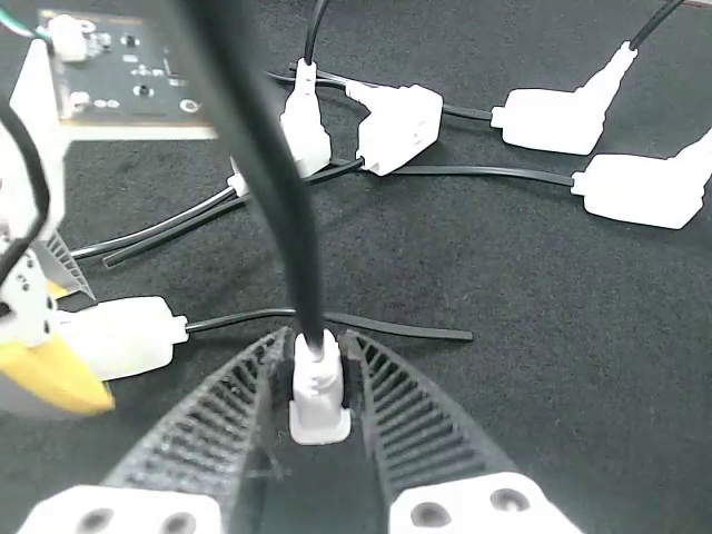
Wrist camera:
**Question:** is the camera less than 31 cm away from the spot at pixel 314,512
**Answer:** Yep

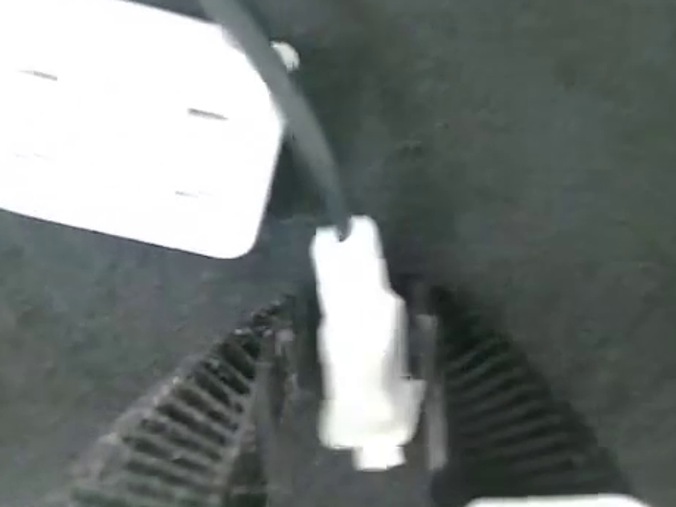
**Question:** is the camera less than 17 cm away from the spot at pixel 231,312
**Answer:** Yep

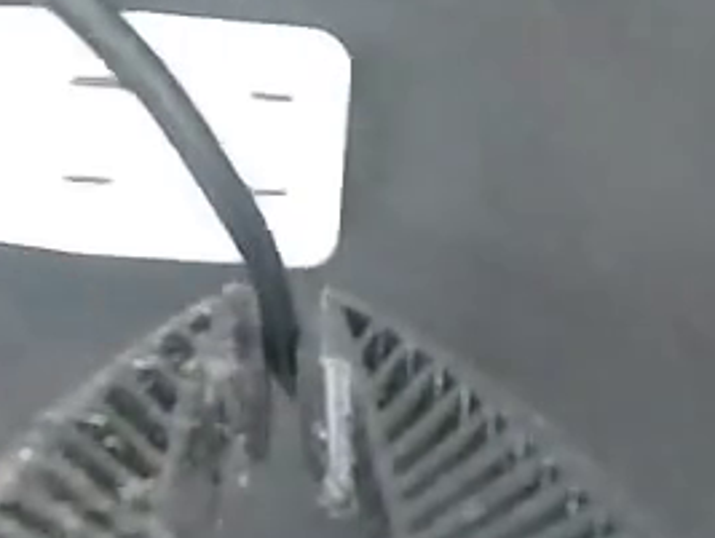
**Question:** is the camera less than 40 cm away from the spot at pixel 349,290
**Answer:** Yep

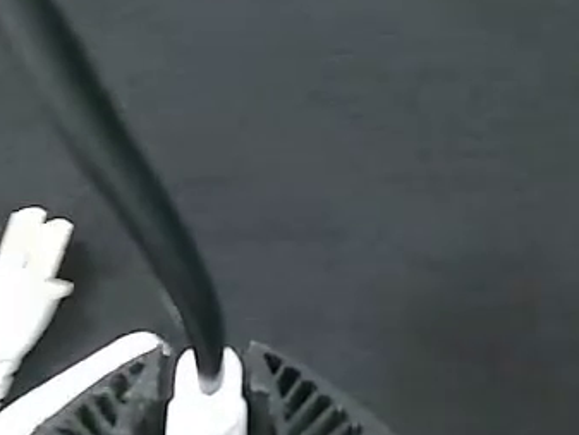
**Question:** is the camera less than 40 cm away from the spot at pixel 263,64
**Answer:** Yep

